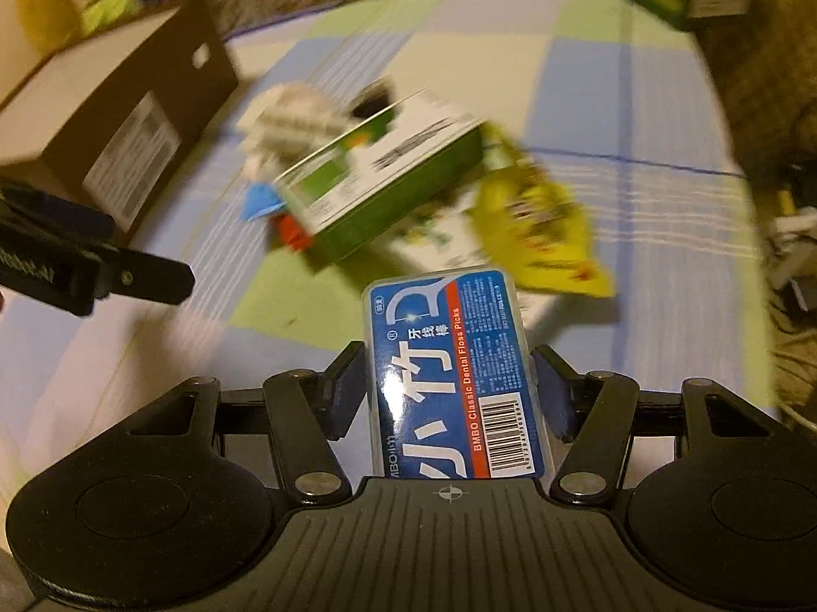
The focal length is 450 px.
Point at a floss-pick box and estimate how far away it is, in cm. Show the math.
Pixel: (451, 371)
Edges: (372, 386), (527, 372)
Size in pixels = sqrt((527 - 372)^2 + (386 - 372)^2) = 156 px
Real size: about 4.4 cm
Depth = focal length * real size / size in pixels = 450 * 4.4 / 156 = 12.7 cm
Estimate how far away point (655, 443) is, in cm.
17.3
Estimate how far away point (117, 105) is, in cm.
27.7
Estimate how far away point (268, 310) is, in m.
0.255
